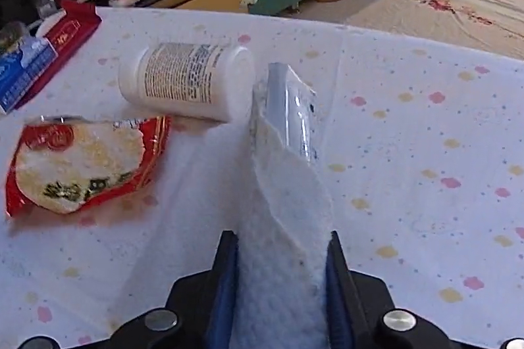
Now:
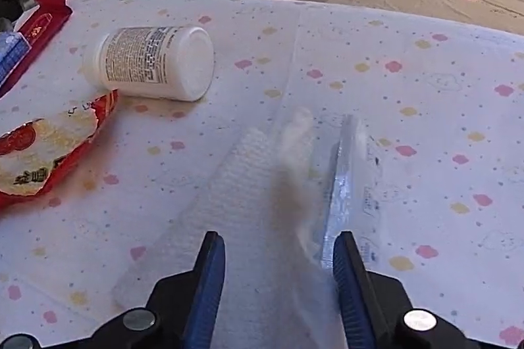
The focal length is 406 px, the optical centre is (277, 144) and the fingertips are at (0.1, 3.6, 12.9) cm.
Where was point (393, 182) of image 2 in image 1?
[439, 213]
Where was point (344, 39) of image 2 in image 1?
[388, 67]
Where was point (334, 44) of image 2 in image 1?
[378, 72]
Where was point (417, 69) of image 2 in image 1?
[460, 101]
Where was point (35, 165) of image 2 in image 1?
[68, 177]
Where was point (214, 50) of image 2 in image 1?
[256, 72]
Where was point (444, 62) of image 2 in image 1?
[485, 94]
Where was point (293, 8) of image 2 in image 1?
[335, 32]
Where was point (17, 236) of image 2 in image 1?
[47, 254]
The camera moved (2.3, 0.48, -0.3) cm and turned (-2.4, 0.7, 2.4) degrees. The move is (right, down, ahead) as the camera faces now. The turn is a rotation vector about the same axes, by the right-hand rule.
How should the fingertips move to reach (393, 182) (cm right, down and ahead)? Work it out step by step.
Same point in image 1: (439, 213)
Lens distortion: too large to triangulate
Estimated depth ~ 19.3 cm
Right of the camera ~ 5.7 cm
Down from the camera ~ 1.8 cm
From the fingertips = (right, down, depth) - fingertips = (5.7, 1.8, 19.3) - (0.1, 3.6, 12.9) = (5.6, -1.8, 6.4) cm
Is that point where the fingertips would close? no
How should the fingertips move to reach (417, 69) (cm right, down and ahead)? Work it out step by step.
Same point in image 1: (460, 101)
Lens distortion: too large to triangulate
Estimated depth ~ 23.4 cm
Right of the camera ~ 8.6 cm
Down from the camera ~ -4.6 cm
From the fingertips = (right, down, depth) - fingertips = (8.6, -4.6, 23.4) - (0.1, 3.6, 12.9) = (8.5, -8.2, 10.5) cm
Is that point where the fingertips would close? no
